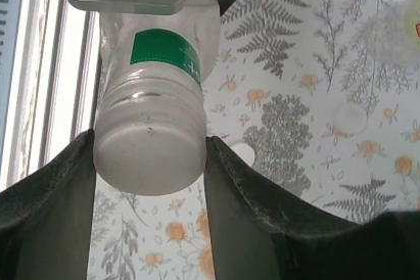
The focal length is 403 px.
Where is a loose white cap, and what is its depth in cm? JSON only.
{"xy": [351, 115], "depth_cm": 42.3}
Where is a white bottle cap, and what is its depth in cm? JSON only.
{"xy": [146, 152], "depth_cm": 13.0}
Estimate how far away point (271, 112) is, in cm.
42.3
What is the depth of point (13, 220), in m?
0.071
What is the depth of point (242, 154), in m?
0.422
